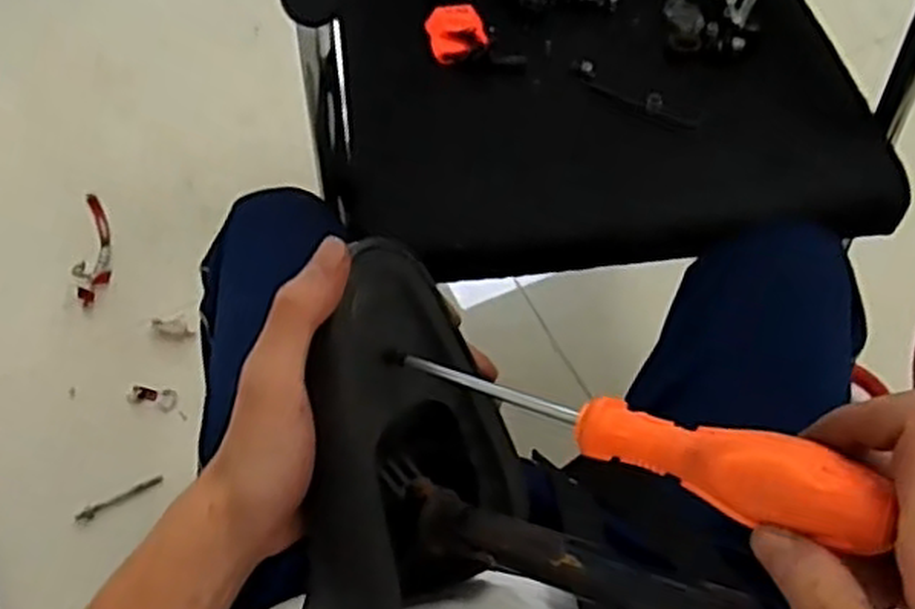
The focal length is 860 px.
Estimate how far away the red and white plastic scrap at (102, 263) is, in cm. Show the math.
Endpoints: (100, 201), (81, 308)
Real size ≈ 15.7 cm
Size in pixels = √((100 − 81)² + (308 − 201)²) = 109 px
Depth = focal length × real size / size in pixels = 860 × 15.7 / 109 = 123.9 cm
